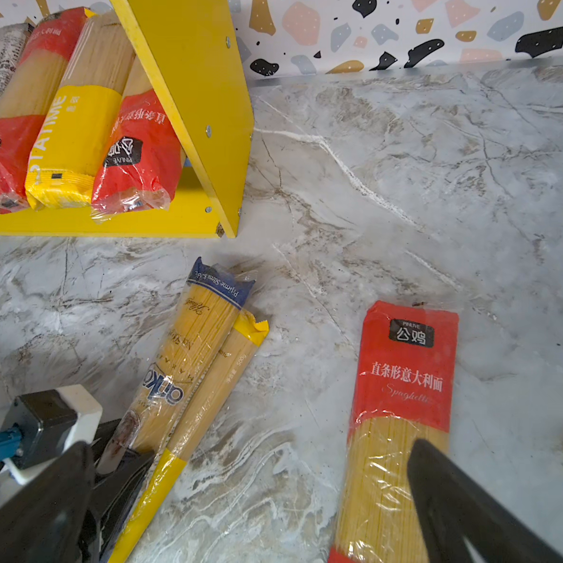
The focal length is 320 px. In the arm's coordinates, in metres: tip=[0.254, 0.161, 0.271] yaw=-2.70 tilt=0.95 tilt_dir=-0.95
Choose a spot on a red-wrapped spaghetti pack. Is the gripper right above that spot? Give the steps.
Red-wrapped spaghetti pack: pixel (135, 182)
Going straight down, the gripper lands at: (308, 448)
Gap right in the picture ~ -0.117 m
Gap up in the picture ~ 0.189 m
Picture right, in the arm's axes = (cos(yaw), sin(yaw)) = (cos(-2.70), sin(-2.70)) = (-0.904, -0.427)
Picture up, in the arm's axes = (-sin(yaw), cos(yaw)) = (0.427, -0.904)
Move = gap right * picture right + gap up * picture up = -0.117 * (-0.904, -0.427) + 0.189 * (0.427, -0.904) = (0.186, -0.121) m
New position = tip + move = (0.254, 0.161) + (0.186, -0.121) = (0.440, 0.040) m
Distance to move = sqrt(0.186**2 + (-0.121)**2) = 0.222 m
Lined up (within 0.02 m)? 0.222 >= 0.02, so no
